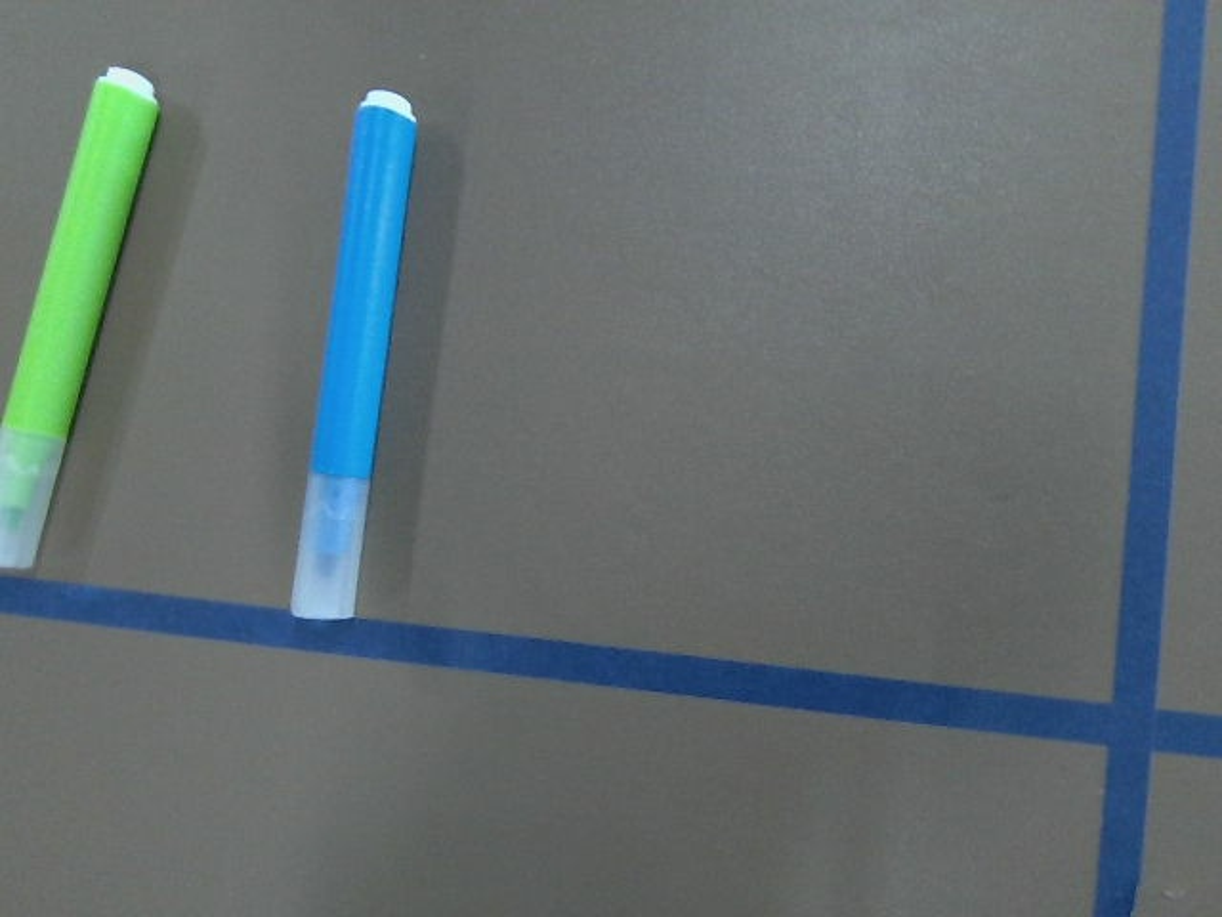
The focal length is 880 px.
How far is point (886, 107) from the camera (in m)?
0.22
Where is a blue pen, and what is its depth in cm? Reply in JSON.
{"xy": [384, 134], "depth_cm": 22.1}
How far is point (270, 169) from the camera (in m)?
0.24
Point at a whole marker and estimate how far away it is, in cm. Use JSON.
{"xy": [111, 148], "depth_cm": 22.8}
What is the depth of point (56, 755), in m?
0.23
